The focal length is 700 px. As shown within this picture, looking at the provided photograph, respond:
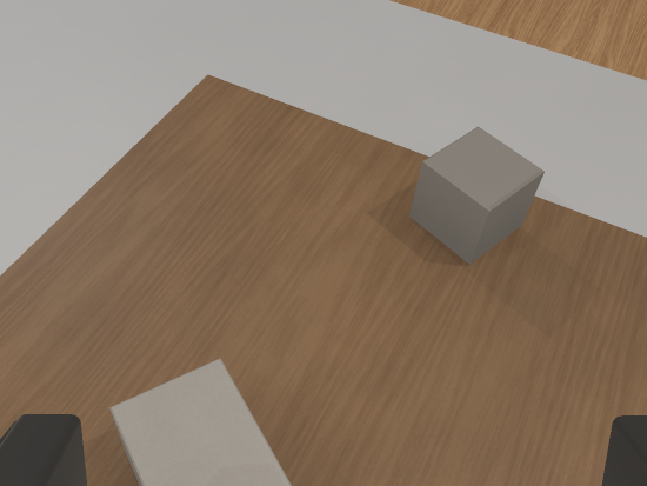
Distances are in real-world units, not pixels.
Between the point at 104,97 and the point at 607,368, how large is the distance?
0.222 metres

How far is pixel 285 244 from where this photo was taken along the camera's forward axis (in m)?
0.250

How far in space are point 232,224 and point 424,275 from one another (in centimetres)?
7.1

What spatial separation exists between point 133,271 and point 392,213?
96 millimetres

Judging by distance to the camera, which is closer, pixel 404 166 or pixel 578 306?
pixel 578 306

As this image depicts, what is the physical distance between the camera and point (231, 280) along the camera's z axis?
9.36 inches

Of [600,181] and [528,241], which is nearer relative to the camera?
[528,241]

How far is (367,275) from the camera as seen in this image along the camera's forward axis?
0.798 ft

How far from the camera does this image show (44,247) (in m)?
0.241

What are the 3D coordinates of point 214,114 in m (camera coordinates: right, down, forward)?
(-0.046, -0.054, 0.293)

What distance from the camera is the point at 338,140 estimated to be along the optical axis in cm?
28.7

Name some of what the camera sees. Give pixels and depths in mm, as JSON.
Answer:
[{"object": "block", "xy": [474, 193], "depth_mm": 231}]

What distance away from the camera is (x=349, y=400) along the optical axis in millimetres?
212

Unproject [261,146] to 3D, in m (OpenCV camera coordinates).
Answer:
(-0.025, -0.039, 0.282)

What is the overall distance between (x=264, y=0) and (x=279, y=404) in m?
0.223

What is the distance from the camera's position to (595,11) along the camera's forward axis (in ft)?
6.839

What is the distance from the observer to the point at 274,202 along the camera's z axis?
262 millimetres

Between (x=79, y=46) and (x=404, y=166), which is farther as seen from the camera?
(x=79, y=46)
